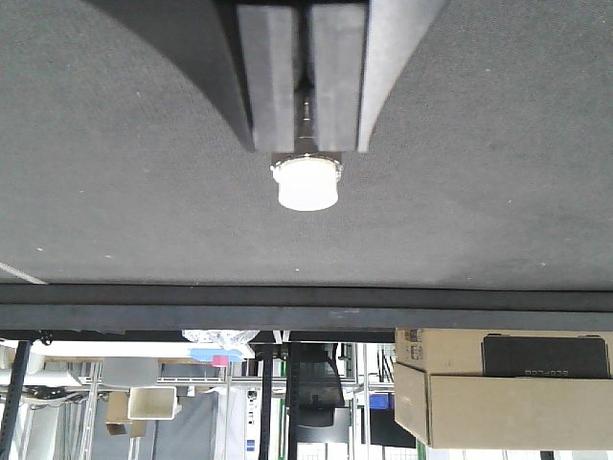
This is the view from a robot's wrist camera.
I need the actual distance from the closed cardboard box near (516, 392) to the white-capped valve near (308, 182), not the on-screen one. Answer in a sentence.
The distance is about 779 millimetres.
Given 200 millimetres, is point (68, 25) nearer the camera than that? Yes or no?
no
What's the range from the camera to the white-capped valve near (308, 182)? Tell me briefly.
313 millimetres.
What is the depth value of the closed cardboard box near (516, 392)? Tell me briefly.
Estimated at 903 millimetres.
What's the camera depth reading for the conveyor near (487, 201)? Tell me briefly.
Looks like 563 millimetres.
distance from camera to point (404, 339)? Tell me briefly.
Maybe 1065 millimetres.
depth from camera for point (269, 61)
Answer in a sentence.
The camera is 83 millimetres from point (269, 61).
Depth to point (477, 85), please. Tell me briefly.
367 millimetres or so.
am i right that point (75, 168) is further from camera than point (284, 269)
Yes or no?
no
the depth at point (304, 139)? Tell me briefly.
Roughly 313 millimetres from the viewpoint.
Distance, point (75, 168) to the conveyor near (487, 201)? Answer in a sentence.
I get 457 millimetres.
